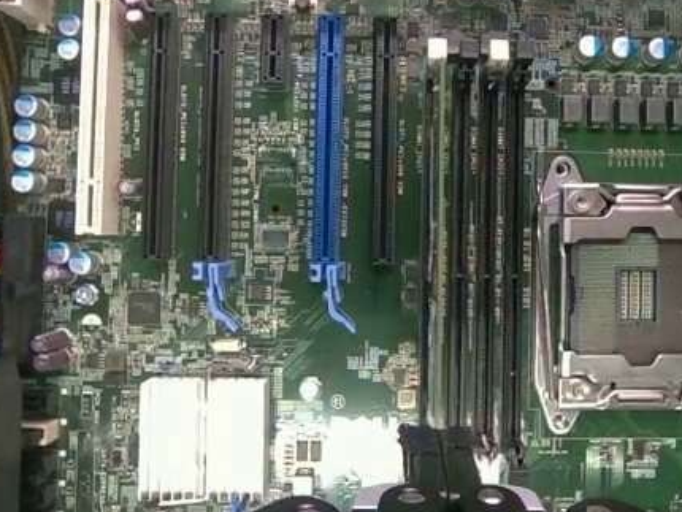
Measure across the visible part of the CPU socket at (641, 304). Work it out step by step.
True size ≈ 8.5 cm
Edges: (640, 185), (643, 408)
Apparent size = √((643 − 640)² + (408 − 185)²) = 223 px
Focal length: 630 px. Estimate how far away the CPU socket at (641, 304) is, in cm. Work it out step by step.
Depth = focal length × true size / apparent size = 630 × 8.5 / 223 = 24.0 cm
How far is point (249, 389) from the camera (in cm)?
22.8
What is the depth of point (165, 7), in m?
0.239
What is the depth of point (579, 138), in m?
0.242
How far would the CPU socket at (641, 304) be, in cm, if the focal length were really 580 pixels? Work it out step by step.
Depth = focal length × true size / apparent size = 580 × 8.5 / 223 = 22.1 cm
